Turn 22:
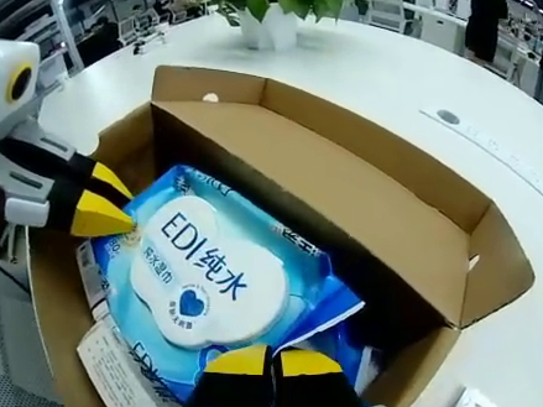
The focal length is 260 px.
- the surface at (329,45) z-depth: 23in
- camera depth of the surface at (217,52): 24in
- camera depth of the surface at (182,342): 5in
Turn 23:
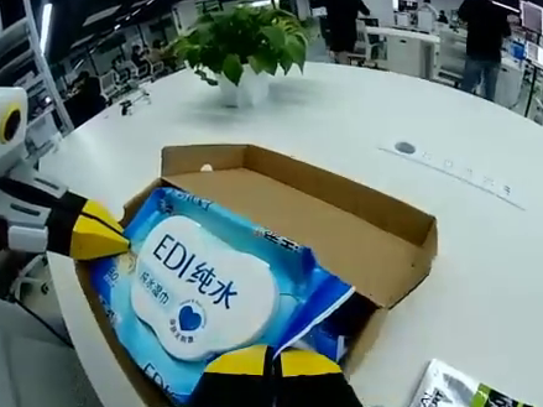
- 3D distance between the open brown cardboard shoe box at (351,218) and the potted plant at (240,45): 20in
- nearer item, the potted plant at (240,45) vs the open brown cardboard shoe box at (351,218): The open brown cardboard shoe box
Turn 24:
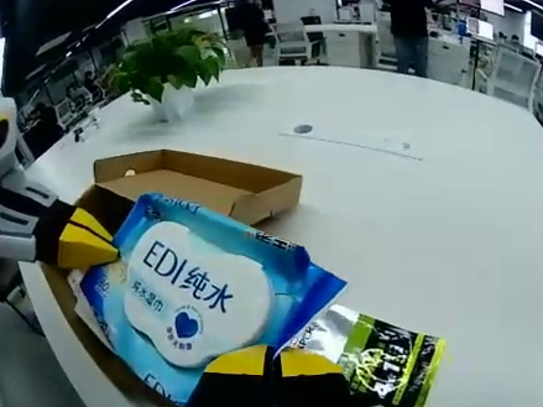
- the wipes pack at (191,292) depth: 5in
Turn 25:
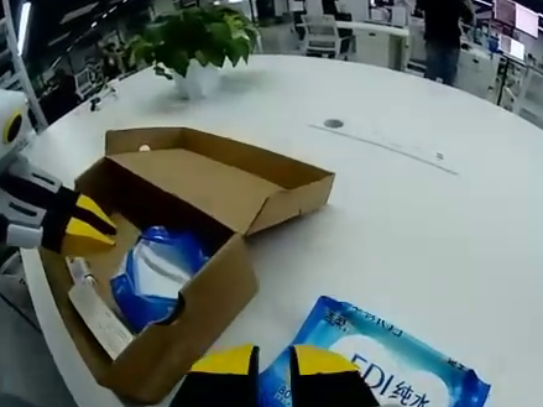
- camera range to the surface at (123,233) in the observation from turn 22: 7in
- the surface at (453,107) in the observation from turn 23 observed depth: 23in
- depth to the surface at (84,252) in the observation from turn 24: 6in
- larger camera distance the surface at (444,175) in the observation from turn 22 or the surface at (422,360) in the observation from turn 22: The surface at (444,175) in the observation from turn 22
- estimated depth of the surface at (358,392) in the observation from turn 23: 7in
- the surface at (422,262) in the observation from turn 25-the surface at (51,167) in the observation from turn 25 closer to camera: The surface at (422,262) in the observation from turn 25
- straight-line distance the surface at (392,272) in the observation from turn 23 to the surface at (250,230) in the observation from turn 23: 5in
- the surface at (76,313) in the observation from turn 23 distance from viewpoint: 11in
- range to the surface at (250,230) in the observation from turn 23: 6in
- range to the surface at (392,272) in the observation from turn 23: 8in
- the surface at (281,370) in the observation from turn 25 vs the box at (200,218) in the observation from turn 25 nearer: The surface at (281,370) in the observation from turn 25
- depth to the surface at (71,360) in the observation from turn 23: 9in
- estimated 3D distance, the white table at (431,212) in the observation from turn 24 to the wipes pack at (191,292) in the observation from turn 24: 12in
